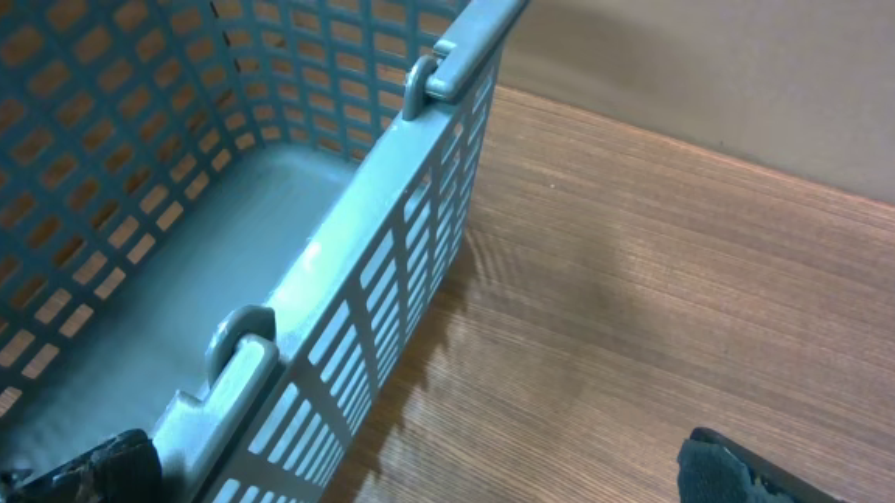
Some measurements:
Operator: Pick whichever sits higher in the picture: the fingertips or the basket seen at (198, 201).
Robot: The basket seen at (198, 201)
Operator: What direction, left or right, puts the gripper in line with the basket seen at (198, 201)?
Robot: Left
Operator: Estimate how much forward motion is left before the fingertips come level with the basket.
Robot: ~37.5 centimetres
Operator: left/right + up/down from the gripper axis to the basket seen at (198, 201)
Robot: Left 20.7 centimetres and down 6.5 centimetres
